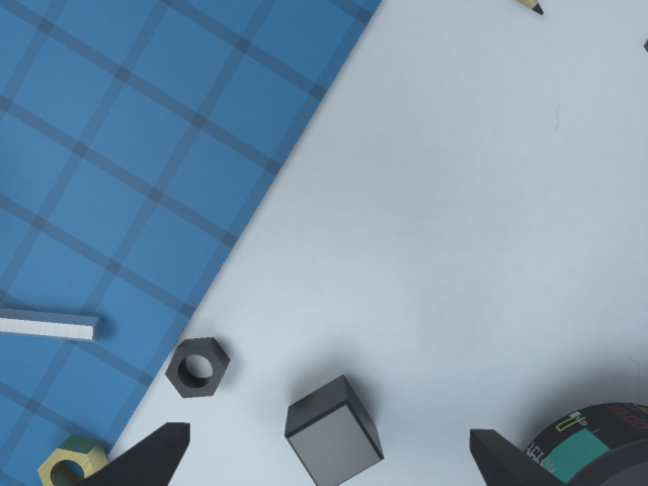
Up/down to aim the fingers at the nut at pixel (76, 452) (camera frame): down
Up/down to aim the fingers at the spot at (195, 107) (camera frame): up
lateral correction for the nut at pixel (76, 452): left
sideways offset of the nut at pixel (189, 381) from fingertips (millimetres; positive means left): 52
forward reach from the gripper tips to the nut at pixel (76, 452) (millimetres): 24
